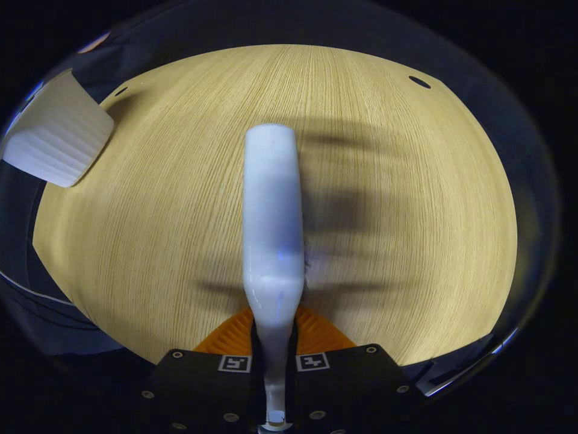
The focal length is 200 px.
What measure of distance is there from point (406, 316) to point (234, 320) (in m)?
0.143

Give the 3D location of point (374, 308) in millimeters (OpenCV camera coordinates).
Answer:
(72, 80, 134)

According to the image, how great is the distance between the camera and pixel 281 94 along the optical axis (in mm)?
198

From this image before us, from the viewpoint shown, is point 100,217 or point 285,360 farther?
point 100,217

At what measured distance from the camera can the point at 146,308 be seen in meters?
0.137

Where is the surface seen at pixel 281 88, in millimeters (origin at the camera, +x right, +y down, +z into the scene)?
(-1, -186, 203)

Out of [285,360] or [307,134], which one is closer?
[285,360]

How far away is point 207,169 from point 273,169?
0.300ft

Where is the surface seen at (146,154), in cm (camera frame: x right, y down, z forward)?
(-16.8, -9.4, 18.6)

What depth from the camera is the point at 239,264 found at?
14.7 cm

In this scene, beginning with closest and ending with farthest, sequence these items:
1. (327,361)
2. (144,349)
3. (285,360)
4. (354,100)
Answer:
(327,361)
(285,360)
(144,349)
(354,100)

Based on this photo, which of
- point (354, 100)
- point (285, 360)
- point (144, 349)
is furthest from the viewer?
point (354, 100)

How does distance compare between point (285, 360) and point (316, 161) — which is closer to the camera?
point (285, 360)

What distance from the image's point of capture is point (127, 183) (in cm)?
17.6

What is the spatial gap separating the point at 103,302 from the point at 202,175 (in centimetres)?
21.7

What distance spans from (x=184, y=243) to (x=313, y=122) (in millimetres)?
182

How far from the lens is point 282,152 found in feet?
0.386

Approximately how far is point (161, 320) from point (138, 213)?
12.9 centimetres

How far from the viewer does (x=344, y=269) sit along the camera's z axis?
0.471ft

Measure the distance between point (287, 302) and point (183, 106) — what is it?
0.943 ft

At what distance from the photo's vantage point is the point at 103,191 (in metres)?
0.177

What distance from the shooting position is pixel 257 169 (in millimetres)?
114

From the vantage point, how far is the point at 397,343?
0.404ft
